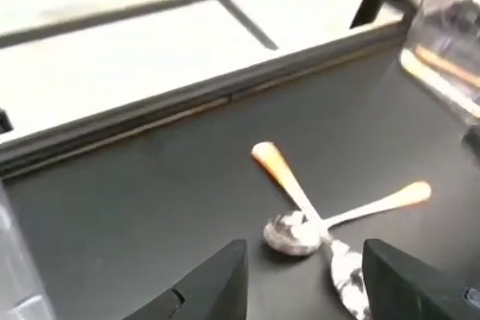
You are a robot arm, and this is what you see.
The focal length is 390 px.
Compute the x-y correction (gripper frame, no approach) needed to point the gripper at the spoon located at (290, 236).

right 0.2 inches; down 3.5 inches

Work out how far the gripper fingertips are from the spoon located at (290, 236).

8.4 inches

